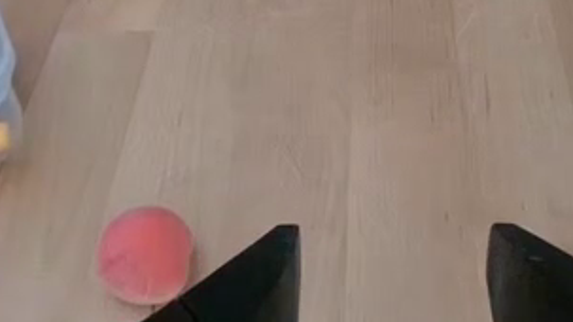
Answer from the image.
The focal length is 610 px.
Is the spot at pixel (31,107) at less than 12cm from the camera?

no

Tell me how far into the scene the spot at pixel (375,233) sits, measured from the camera. A rough figure will do. Reply in plain English.

The camera is 23cm from the spot at pixel (375,233).

Would you say the spot at pixel (19,271) is behind the spot at pixel (65,33), depth-wise, from the camera's view?

no

